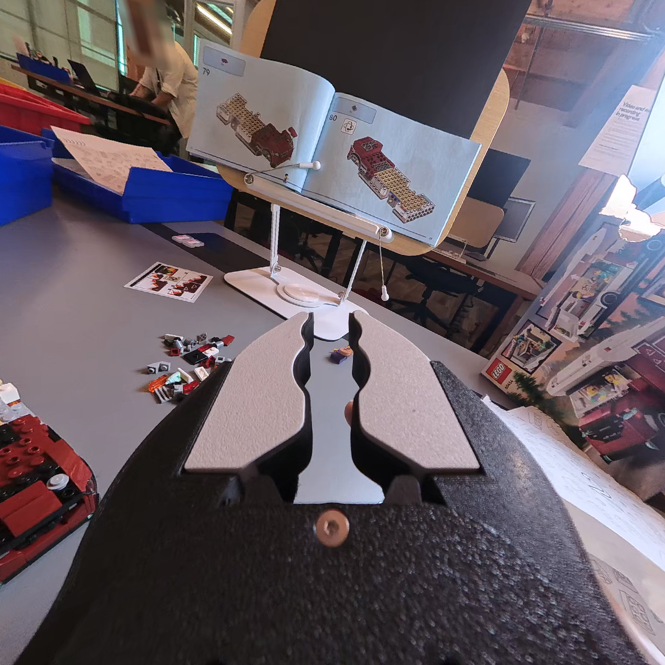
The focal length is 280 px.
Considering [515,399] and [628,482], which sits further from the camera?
[515,399]

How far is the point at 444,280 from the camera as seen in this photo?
67.90 inches

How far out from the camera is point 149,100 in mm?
2839

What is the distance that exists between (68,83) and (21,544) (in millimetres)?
4253

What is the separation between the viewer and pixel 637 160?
37.8cm

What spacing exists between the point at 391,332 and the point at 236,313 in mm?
317

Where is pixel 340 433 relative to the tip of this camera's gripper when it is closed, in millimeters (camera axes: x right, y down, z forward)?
(8, 104, 120)

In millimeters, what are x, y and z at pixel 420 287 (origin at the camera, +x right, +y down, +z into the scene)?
(1138, -577, 3616)

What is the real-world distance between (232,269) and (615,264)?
0.54 m

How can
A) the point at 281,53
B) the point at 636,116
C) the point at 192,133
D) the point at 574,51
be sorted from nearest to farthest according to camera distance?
the point at 281,53, the point at 192,133, the point at 636,116, the point at 574,51

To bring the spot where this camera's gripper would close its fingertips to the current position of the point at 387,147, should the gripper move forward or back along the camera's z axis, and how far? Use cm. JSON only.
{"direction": "forward", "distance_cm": 19.8}

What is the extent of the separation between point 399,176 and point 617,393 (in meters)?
0.36

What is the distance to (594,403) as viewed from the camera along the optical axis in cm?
34.1

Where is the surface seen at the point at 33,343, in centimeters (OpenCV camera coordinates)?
(-26.0, 0.9, 24.2)

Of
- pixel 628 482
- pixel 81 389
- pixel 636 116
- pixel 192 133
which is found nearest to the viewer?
pixel 81 389

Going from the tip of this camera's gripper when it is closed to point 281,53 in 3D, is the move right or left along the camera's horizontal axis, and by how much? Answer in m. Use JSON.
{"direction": "left", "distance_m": 0.064}

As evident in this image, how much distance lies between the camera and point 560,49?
369.2cm

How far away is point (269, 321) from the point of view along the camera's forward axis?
39.4cm

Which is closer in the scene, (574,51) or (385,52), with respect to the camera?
(385,52)

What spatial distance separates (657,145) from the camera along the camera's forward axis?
37.5cm

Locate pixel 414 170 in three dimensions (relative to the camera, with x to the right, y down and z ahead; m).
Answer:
(0.100, -0.198, 0.343)

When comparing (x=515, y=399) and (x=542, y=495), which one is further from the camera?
(x=515, y=399)

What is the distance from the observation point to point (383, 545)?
0.05 meters

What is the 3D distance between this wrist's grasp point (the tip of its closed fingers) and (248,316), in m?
0.27

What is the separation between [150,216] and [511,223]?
2512mm

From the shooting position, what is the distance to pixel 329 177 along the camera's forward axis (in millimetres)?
354

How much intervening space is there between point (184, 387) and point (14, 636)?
15.1cm
